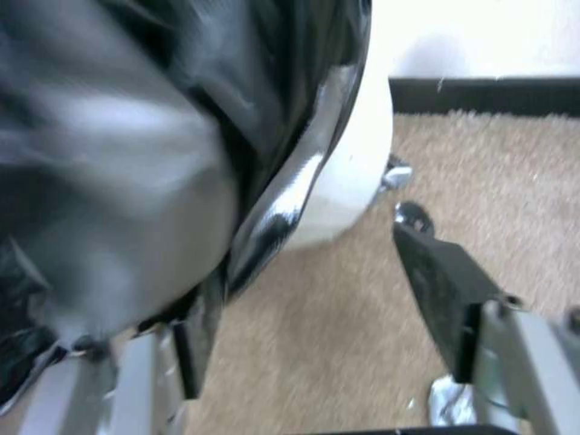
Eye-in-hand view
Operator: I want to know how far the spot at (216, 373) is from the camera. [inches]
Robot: Roughly 15.8 inches from the viewpoint.
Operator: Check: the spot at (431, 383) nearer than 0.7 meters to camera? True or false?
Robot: true
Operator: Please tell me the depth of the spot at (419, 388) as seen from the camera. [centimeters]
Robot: Depth: 33.4 centimeters.
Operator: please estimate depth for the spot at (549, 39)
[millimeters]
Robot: Somewhere near 419 millimeters.
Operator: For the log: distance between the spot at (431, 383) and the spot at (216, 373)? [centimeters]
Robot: I'd say 27.2 centimeters.
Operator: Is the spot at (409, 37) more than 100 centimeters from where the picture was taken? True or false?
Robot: false
